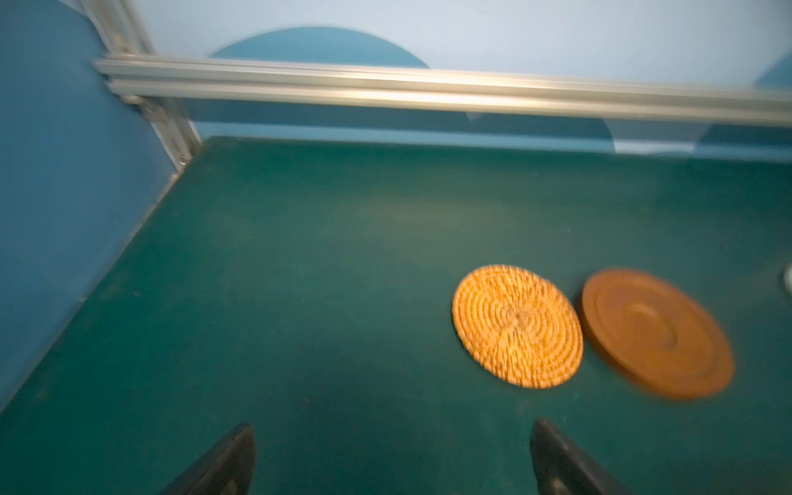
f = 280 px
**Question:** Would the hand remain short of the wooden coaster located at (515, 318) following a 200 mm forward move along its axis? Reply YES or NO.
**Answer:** NO

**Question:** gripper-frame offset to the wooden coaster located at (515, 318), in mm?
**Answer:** Right by 104 mm / down by 48 mm / forward by 123 mm

